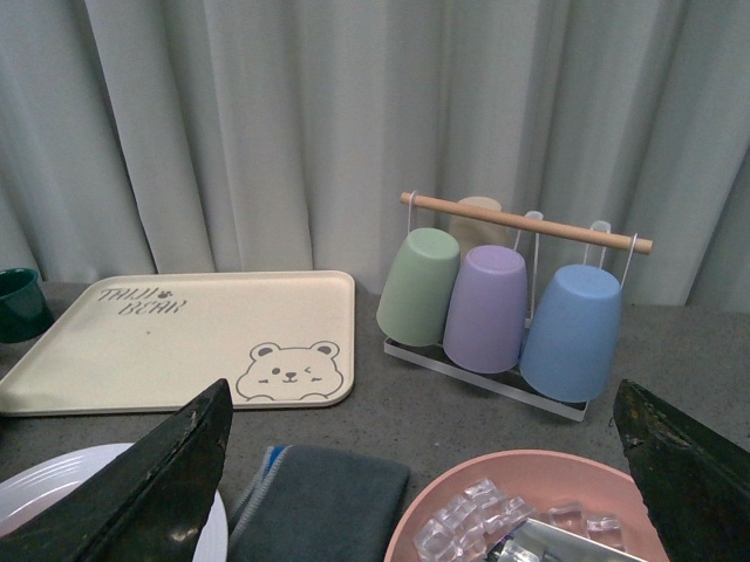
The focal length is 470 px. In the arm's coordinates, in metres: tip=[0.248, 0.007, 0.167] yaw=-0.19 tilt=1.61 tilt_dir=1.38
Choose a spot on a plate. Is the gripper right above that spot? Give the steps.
Plate: at (47, 482)
Where the gripper would land: below the picture
Offset right in the picture ≈ -0.283 m
Offset up in the picture ≈ 0.179 m
Picture right, in the arm's axes = (cos(yaw), sin(yaw)) = (cos(-0.19), sin(-0.19)) = (0.982, -0.189)
Picture up, in the arm's axes = (-sin(yaw), cos(yaw)) = (0.189, 0.982)
Move = offset right * picture right + offset up * picture up = -0.283 * (0.982, -0.189) + 0.179 * (0.189, 0.982) = (-0.244, 0.229) m
Target = tip + move = (0.248, 0.007) + (-0.244, 0.229) = (0.004, 0.236) m
Distance to move = sqrt((-0.244)^2 + 0.229^2) = 0.335 m
Lined up (within 0.02 m)? 0.335 >= 0.02, so no
